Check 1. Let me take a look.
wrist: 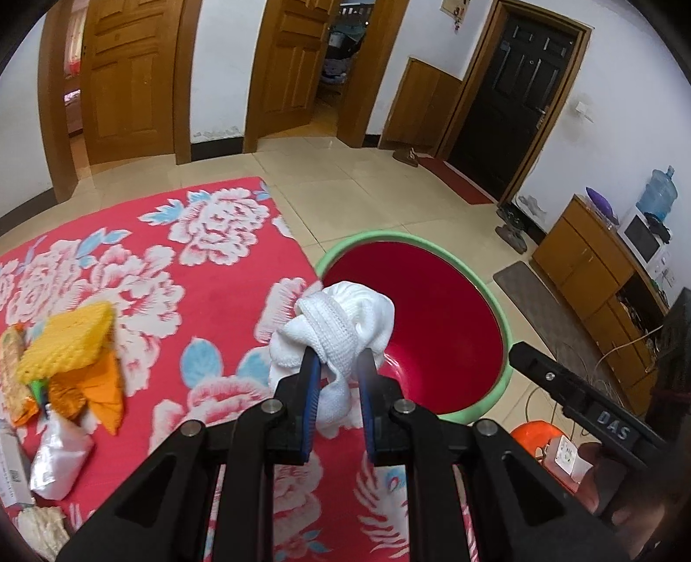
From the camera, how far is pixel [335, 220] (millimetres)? 1257 millimeters.
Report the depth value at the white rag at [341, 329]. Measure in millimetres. 112 millimeters.
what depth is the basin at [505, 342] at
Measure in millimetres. 266 millimeters.
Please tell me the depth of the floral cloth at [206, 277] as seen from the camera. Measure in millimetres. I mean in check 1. 212 millimeters.
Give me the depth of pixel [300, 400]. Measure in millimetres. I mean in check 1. 79 millimeters.
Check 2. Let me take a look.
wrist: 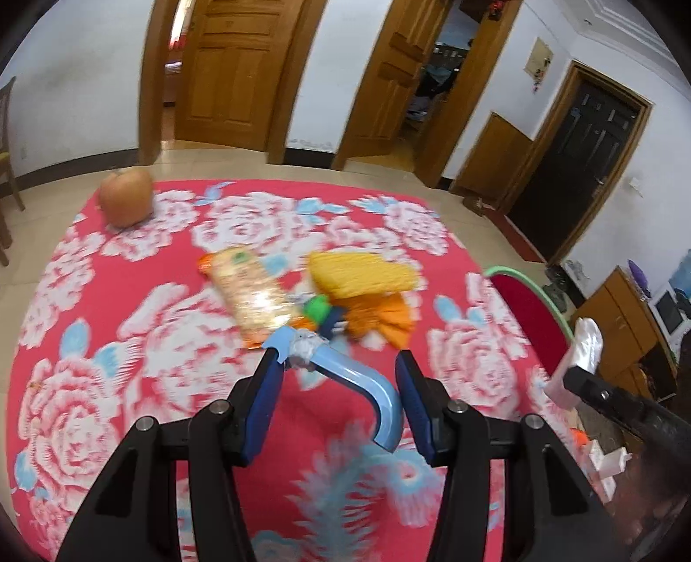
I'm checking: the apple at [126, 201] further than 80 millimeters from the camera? Yes.
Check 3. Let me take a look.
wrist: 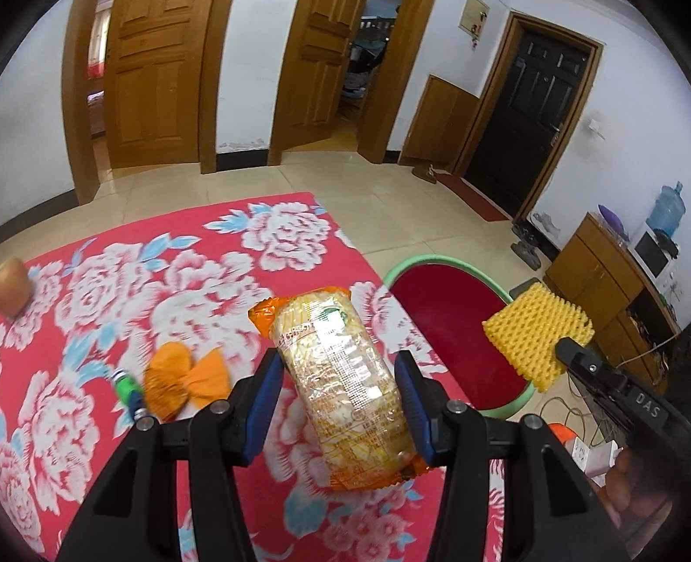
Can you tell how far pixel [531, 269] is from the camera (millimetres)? 1568 millimeters.
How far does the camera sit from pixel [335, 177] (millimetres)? 1718 millimeters.
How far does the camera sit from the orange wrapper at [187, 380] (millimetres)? 154 millimeters.
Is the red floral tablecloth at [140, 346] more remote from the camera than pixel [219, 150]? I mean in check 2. No.
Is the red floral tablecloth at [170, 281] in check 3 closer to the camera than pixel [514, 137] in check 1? Yes.
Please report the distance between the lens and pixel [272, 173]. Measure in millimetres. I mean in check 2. 1525 millimeters.
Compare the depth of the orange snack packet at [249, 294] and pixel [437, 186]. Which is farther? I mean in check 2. Pixel [437, 186].
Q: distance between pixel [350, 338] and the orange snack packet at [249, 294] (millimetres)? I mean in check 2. 87 millimeters.
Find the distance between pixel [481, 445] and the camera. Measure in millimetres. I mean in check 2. 56 millimeters.
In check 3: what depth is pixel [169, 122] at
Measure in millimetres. 1249 millimeters.
